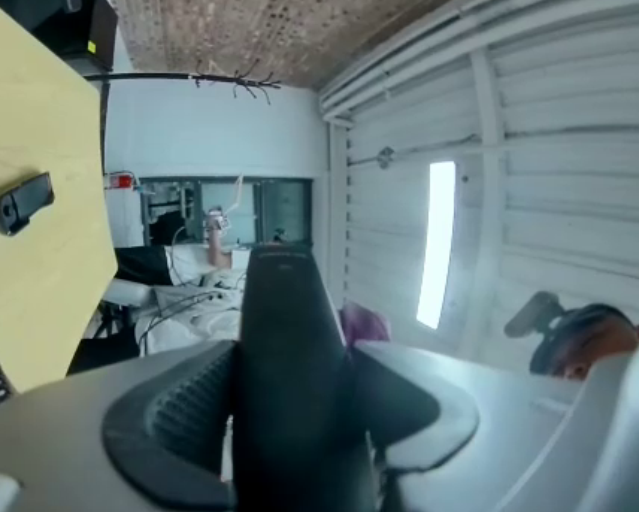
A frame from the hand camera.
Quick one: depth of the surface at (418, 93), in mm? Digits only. 1732
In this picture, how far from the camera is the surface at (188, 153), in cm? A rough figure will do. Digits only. 202
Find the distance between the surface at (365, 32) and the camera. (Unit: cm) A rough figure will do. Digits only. 136
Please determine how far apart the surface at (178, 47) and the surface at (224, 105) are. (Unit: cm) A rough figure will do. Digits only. 82
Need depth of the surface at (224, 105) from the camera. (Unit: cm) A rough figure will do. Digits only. 203
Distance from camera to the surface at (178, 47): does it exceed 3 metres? Nope
